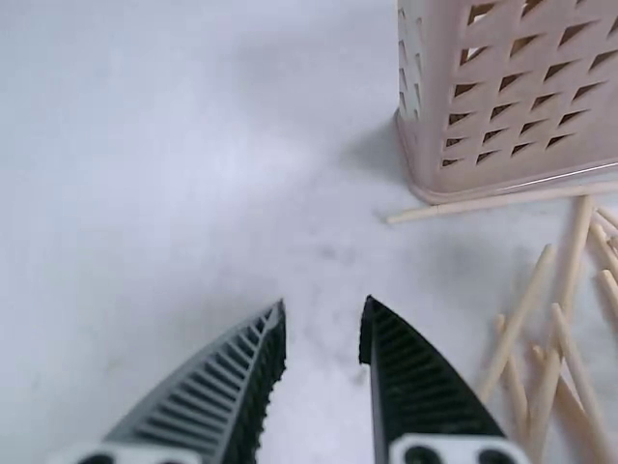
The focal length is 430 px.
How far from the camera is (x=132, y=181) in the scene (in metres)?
0.261

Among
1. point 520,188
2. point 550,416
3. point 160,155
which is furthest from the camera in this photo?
point 160,155

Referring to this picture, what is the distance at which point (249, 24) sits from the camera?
0.298m

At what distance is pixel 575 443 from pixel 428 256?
9.3 centimetres

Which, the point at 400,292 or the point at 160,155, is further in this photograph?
the point at 160,155

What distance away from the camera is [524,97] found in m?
0.161

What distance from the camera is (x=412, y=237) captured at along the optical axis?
0.215m

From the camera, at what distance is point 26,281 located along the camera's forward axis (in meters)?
0.245

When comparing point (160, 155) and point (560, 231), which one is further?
point (160, 155)

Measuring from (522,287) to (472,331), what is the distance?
0.030 meters

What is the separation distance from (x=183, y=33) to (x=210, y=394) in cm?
28.6

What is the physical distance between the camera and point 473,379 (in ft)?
0.606

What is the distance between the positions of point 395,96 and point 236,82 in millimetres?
102

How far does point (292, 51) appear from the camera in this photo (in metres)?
0.281

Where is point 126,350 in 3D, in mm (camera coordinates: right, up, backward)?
(-91, -58, -218)

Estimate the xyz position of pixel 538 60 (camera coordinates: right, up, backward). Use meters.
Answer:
(0.075, 0.057, -0.145)

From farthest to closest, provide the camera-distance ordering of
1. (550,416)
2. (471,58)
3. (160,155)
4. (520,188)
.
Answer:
1. (160,155)
2. (520,188)
3. (550,416)
4. (471,58)

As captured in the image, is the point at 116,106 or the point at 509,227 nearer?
the point at 509,227

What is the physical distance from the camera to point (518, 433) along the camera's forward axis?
17.2 centimetres

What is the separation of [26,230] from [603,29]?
295 mm

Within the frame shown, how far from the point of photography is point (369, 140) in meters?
0.242

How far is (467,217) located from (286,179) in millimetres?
97

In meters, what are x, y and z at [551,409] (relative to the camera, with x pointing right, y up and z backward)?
(0.096, -0.070, -0.174)
